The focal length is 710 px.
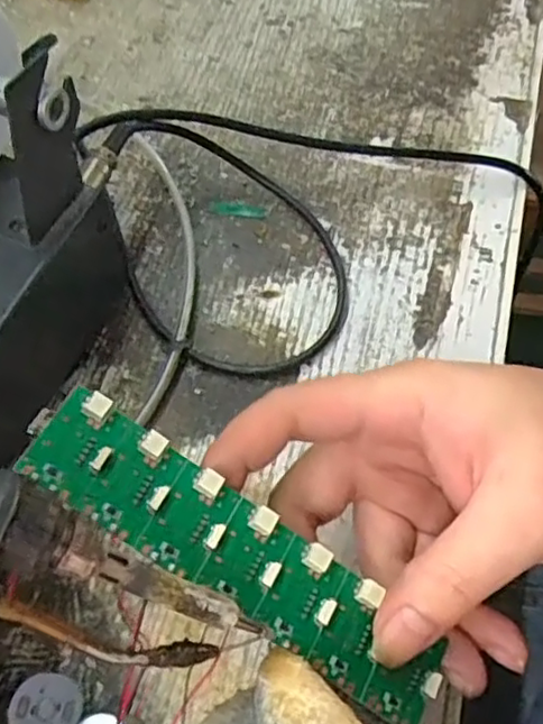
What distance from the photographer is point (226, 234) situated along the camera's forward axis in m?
0.356

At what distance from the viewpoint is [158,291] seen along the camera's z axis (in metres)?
0.342

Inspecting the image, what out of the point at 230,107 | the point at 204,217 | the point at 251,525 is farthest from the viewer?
the point at 230,107

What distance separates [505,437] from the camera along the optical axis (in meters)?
0.213

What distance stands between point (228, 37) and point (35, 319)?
0.218m

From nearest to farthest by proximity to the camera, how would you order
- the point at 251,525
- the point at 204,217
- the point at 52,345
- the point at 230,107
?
the point at 251,525 → the point at 52,345 → the point at 204,217 → the point at 230,107

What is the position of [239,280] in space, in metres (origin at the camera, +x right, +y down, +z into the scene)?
(-0.016, -0.040, 0.344)

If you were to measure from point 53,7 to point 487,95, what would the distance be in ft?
0.890

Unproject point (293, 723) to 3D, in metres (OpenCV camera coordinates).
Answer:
(0.005, 0.087, 0.172)

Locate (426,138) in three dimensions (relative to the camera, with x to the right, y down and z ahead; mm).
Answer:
(84, -121, 384)

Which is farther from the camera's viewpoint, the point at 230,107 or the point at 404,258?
the point at 230,107

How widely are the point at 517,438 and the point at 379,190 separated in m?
0.193

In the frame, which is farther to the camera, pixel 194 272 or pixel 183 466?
pixel 194 272

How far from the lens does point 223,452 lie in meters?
0.217

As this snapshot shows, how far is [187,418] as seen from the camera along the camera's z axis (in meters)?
0.313

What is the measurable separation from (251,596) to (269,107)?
28.5cm

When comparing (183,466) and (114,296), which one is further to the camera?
(114,296)

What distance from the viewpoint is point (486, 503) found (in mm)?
209

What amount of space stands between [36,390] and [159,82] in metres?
0.201

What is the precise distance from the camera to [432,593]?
206mm

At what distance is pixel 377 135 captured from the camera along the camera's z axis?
1.264 feet

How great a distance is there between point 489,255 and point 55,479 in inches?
9.53

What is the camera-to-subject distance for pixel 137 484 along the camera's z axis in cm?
20.5
